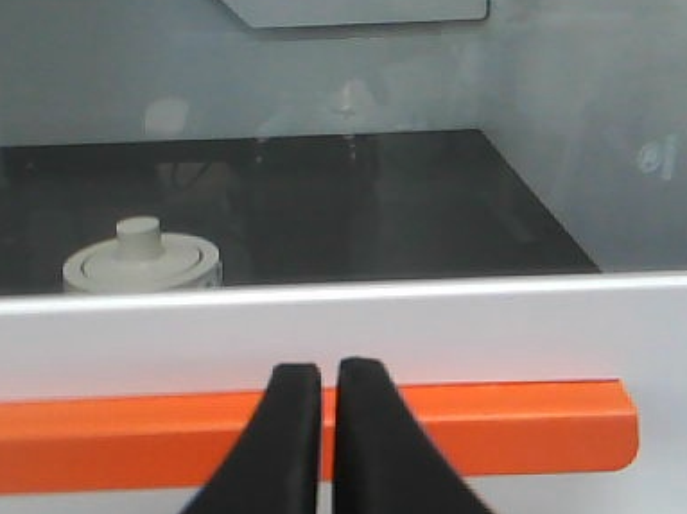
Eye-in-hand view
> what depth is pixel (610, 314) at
roughly 32.5 cm
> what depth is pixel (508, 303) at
roughly 32.3 cm
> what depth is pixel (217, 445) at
roughly 31.6 cm
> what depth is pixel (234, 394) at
roughly 33.3 cm
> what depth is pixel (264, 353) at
roughly 32.8 cm
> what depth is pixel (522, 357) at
roughly 33.0 cm
